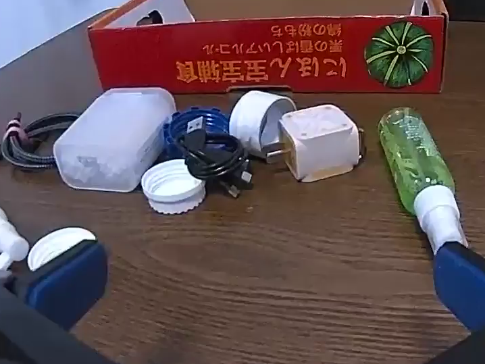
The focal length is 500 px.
How much jaw opening does the frosted plastic case seen at (x=115, y=140) require (mm)? Tell me briefly.
The physical width of the frosted plastic case seen at (x=115, y=140) comes out to 97 mm.
What depth would a depth sensor at the camera report for the frosted plastic case seen at (x=115, y=140) (mm)? Tell me briefly.
The camera is separated from the frosted plastic case seen at (x=115, y=140) by 317 mm.
